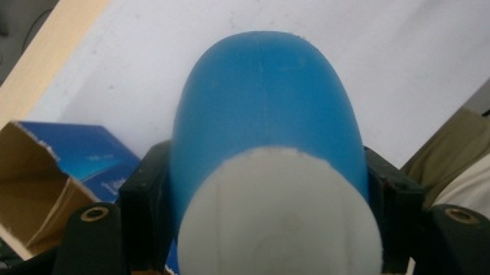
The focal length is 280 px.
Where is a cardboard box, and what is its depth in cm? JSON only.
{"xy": [44, 187], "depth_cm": 40.0}
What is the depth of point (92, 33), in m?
0.458
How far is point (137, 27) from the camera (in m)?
0.446
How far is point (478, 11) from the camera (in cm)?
37.2
